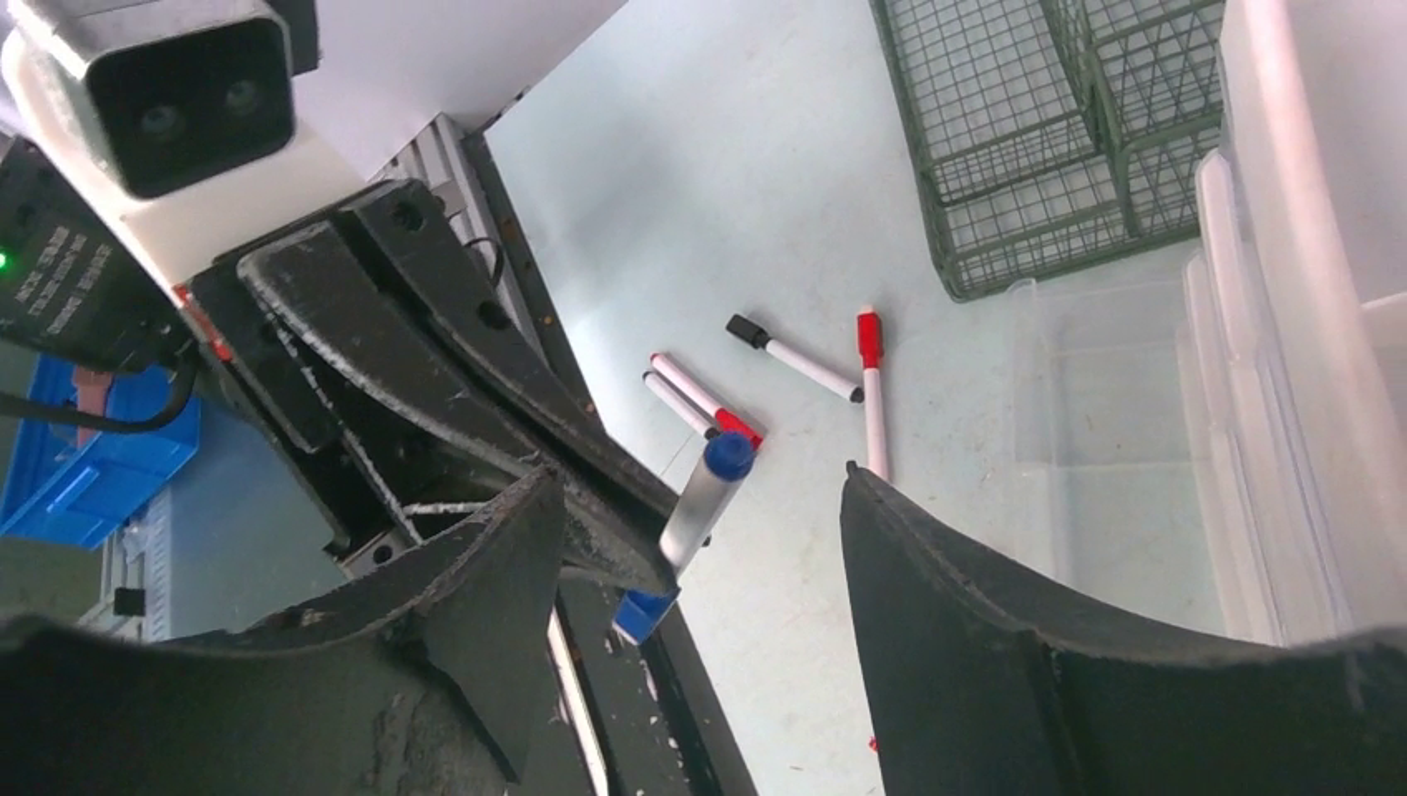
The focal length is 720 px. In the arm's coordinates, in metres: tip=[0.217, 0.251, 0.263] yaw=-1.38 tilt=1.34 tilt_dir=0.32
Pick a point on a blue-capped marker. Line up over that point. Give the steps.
Blue-capped marker: pixel (725, 465)
Spot straight below the gripper: (949, 614)
Offset right in the image ≈ 0.011 m (as if seen from straight overhead; perspective puts the point's pixel left of the landing spot)
Offset up in the image ≈ -0.002 m
Image right, in the arm's axes = (cos(yaw), sin(yaw)) = (cos(-1.38), sin(-1.38)) = (0.190, -0.982)
Image up, in the arm's axes = (-sin(yaw), cos(yaw)) = (0.982, 0.190)
Move = offset right × image right + offset up × image up = 0.011 × (0.190, -0.982) + (-0.002) × (0.982, 0.190) = (0.000, -0.011) m
Goal = tip + move = (0.217, 0.251) + (0.000, -0.011) = (0.217, 0.240) m
Distance to move = √(0.000² + (-0.011)²) = 0.011 m
Lined up before the move (within 0.02 m)? 0.011 < 0.02, so yes
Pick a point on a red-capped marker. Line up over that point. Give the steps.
Red-capped marker: pixel (866, 324)
Spot straight below the gripper: (949, 614)
Offset right in the image ≈ -0.023 m
Offset up in the image ≈ 0.161 m
Image right, in the arm's axes = (cos(yaw), sin(yaw)) = (cos(-1.38), sin(-1.38)) = (0.190, -0.982)
Image up, in the arm's axes = (-sin(yaw), cos(yaw)) = (0.982, 0.190)
Move = offset right × image right + offset up × image up = -0.023 × (0.190, -0.982) + 0.161 × (0.982, 0.190) = (0.154, 0.053) m
Goal = tip + move = (0.217, 0.251) + (0.154, 0.053) = (0.371, 0.304) m
Distance to move = √(0.154² + 0.053²) = 0.163 m
Lined up before the move (within 0.02 m)? 0.163 ≥ 0.02, so no
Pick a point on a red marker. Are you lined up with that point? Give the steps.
Red marker: pixel (710, 402)
Spot straight below the gripper: (949, 614)
Offset right in the image ≈ -0.131 m
Offset up in the image ≈ 0.138 m
Image right, in the arm's axes = (cos(yaw), sin(yaw)) = (cos(-1.38), sin(-1.38)) = (0.190, -0.982)
Image up, in the arm's axes = (-sin(yaw), cos(yaw)) = (0.982, 0.190)
Move = offset right × image right + offset up × image up = -0.131 × (0.190, -0.982) + 0.138 × (0.982, 0.190) = (0.111, 0.155) m
Goal = tip + move = (0.217, 0.251) + (0.111, 0.155) = (0.328, 0.406) m
Distance to move = √(0.111² + 0.155²) = 0.191 m
Lined up (within 0.02 m)? 0.191 ≥ 0.02, so no
